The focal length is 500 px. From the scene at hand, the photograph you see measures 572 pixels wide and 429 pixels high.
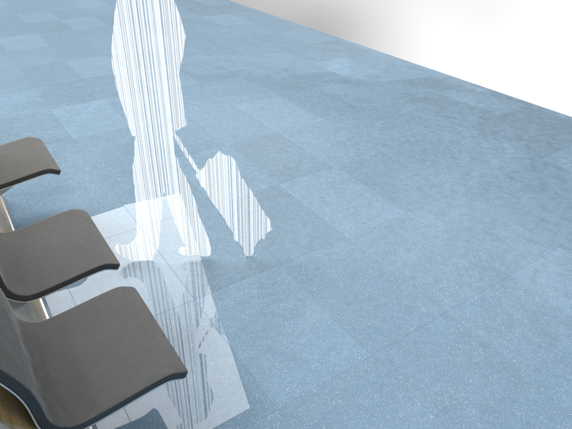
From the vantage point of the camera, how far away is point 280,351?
2.17 meters

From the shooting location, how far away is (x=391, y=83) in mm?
5326

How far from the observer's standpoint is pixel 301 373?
2.07 m

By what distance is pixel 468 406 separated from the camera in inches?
77.1

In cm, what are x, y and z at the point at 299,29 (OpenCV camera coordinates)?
(20, -272, 731)

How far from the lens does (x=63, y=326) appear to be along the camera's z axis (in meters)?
1.74

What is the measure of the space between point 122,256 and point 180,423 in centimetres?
112

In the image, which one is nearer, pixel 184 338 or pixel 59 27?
pixel 184 338

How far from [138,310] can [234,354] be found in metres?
0.54

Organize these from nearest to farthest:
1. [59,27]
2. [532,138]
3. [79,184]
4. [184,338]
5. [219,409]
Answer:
[219,409] < [184,338] < [79,184] < [532,138] < [59,27]

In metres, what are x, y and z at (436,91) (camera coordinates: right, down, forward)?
(1.56, -1.27, 5.13)

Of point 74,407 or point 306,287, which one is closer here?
point 74,407

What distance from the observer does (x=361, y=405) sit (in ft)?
6.40

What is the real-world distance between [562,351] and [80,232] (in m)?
2.21

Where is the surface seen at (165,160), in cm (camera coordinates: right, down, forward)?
(-58, -26, 237)

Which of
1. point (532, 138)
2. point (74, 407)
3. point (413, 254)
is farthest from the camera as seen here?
point (532, 138)

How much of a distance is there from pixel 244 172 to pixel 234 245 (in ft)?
2.86

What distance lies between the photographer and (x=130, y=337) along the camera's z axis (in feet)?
5.51

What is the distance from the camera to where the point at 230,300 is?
2.43 meters

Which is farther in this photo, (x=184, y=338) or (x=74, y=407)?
(x=184, y=338)

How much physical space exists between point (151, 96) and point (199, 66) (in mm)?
3686

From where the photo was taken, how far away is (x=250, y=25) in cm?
747

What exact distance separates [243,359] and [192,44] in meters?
5.26
